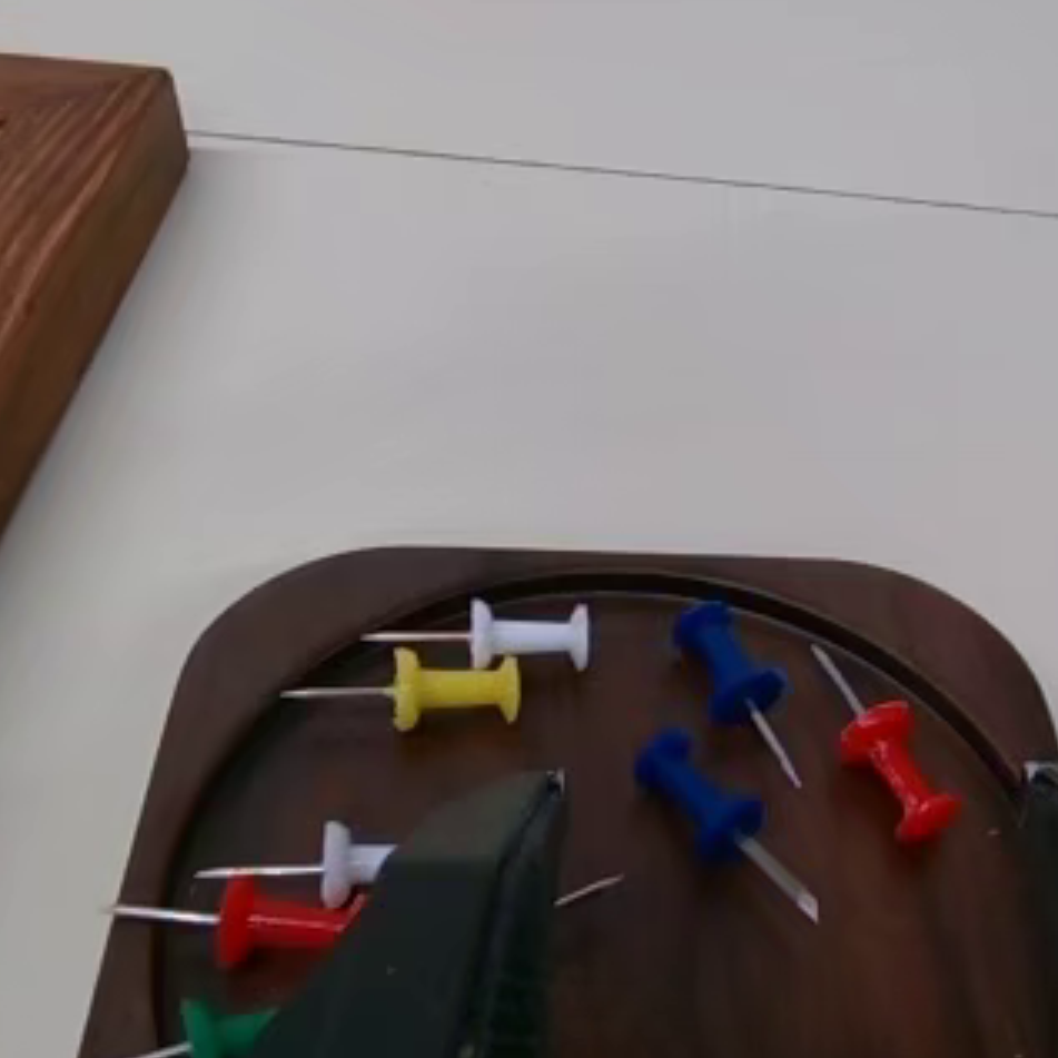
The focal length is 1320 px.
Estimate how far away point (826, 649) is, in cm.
16.3
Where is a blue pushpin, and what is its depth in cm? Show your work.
Position in the image: (729, 819)
Edges: (641, 749), (817, 909)
Span in the image = √((817 - 641)² + (909 - 749)²) = 238 px
Physical span ≈ 2.6 cm
Distance = focal length × physical span / span in the image = 1320 × 2.6 / 238 = 14.4 cm
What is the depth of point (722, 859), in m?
0.145
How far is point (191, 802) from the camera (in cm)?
13.9
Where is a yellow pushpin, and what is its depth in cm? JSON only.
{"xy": [418, 692], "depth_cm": 15.0}
